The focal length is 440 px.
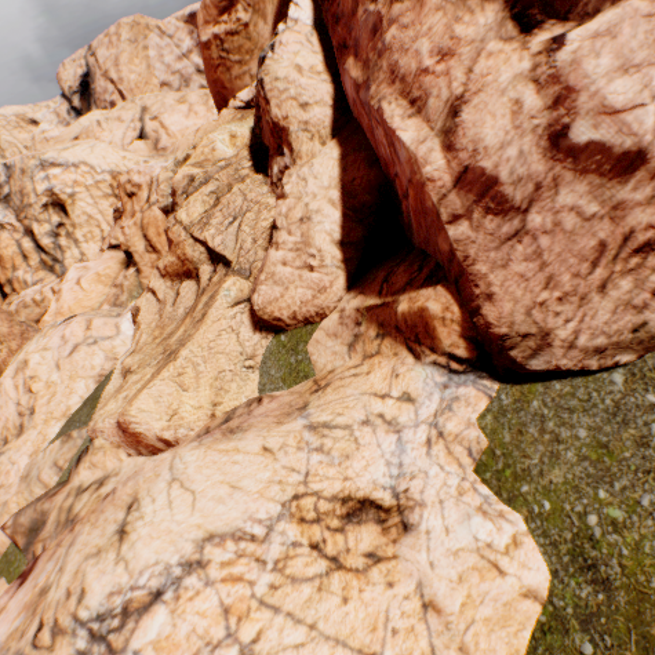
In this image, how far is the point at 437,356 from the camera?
464 cm

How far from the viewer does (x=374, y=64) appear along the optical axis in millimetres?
5309

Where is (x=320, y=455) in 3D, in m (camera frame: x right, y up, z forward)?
(-0.07, -1.25, 4.20)

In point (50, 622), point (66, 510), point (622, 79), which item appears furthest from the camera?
point (66, 510)

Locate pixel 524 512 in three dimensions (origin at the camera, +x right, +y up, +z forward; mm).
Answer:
(1701, -1603, 3757)

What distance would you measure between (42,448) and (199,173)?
23.7ft

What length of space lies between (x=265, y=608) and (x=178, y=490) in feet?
4.24

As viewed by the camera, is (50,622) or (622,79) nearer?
(50,622)

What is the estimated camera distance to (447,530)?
376cm

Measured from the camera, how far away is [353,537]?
385 cm

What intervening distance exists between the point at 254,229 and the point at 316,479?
14.8ft

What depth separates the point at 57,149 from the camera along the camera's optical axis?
1642 inches

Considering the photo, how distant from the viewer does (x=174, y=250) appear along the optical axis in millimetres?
8104

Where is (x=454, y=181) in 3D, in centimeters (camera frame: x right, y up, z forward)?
(115, 131, 411)

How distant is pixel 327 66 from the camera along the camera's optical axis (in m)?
6.75

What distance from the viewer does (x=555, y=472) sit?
3749 mm

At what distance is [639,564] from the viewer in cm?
312

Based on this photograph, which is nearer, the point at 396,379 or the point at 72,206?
the point at 396,379

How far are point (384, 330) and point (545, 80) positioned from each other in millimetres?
2736

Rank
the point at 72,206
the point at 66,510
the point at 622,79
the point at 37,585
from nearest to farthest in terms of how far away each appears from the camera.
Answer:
the point at 622,79, the point at 37,585, the point at 66,510, the point at 72,206

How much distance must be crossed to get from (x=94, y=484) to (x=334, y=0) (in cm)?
817

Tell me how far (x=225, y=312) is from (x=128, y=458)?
3.18 m
